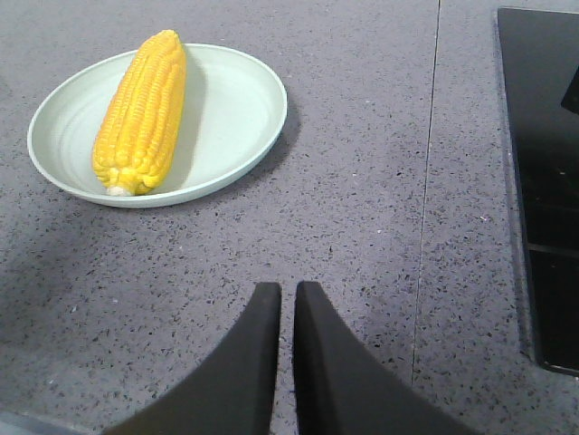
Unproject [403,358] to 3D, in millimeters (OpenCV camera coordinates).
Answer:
(58, 80, 231)

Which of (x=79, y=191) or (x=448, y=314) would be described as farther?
(x=79, y=191)

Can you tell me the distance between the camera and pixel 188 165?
1.091 ft

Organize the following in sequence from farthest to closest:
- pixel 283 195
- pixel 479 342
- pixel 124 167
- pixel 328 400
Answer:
pixel 283 195, pixel 124 167, pixel 479 342, pixel 328 400

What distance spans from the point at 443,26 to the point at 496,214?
264 millimetres

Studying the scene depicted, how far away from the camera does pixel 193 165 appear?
0.333 m

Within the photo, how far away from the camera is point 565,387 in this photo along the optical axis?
0.221 metres

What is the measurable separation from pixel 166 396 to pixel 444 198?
27.1 cm

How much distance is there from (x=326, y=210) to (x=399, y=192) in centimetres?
5.4

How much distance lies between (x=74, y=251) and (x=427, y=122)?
0.916ft

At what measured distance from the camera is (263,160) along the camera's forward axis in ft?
1.133

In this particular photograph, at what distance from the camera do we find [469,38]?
1.481 ft

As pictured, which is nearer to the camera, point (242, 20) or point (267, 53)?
point (267, 53)

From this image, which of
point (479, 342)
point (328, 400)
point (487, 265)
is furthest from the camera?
point (487, 265)

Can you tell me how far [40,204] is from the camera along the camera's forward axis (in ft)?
1.058

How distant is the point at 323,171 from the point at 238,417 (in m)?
0.278

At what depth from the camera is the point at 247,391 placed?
0.068 metres

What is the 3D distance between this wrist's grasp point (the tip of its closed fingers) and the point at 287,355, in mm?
123

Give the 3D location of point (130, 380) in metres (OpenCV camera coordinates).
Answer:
(-0.083, 0.092, 0.234)

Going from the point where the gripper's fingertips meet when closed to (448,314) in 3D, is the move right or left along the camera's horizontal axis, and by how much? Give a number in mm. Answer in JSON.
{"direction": "right", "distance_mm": 87}

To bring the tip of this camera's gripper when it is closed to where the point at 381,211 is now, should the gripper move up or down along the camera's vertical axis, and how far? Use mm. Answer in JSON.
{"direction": "up", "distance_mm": 24}

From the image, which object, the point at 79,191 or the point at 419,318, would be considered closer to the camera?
the point at 419,318

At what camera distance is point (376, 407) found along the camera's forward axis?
64 millimetres

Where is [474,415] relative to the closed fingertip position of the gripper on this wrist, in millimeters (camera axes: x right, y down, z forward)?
(86, 70, 91)

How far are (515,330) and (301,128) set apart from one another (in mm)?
215

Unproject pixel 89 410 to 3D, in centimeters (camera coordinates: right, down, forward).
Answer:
(-10.1, 10.4, 22.5)

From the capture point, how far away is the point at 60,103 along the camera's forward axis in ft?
1.180
